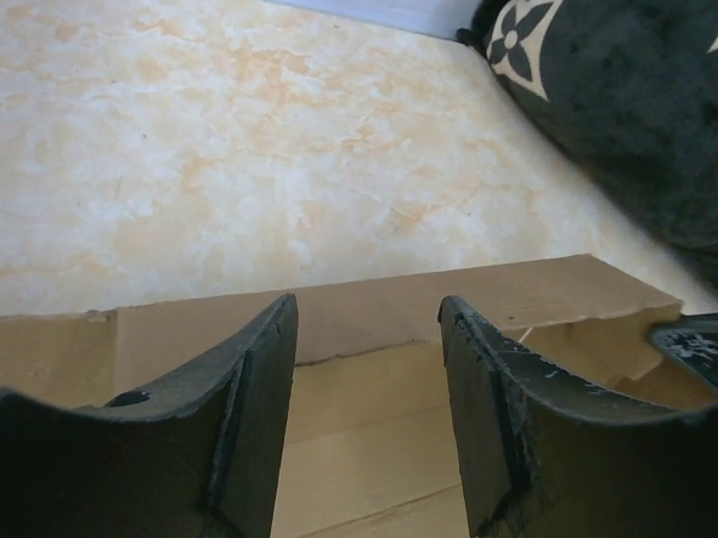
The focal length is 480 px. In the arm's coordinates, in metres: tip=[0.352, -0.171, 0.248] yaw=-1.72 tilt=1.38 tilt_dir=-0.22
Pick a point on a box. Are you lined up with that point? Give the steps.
Box: pixel (369, 462)
Going straight down, the gripper lands at: (339, 344)
Error right in the image ≈ 0.079 m
Error up in the image ≈ -0.027 m
Image right, in the arm's axes = (cos(yaw), sin(yaw)) = (cos(-1.72), sin(-1.72)) = (-0.149, -0.989)
Image up, in the arm's axes = (-sin(yaw), cos(yaw)) = (0.989, -0.149)
Move = error right × image right + error up × image up = 0.079 × (-0.149, -0.989) + (-0.027) × (0.989, -0.149) = (-0.038, -0.074) m
Goal = tip + move = (0.352, -0.171) + (-0.038, -0.074) = (0.314, -0.245) m
Distance to move = √((-0.038)² + (-0.074)²) = 0.083 m
Lined up (within 0.02 m)? 0.083 ≥ 0.02, so no
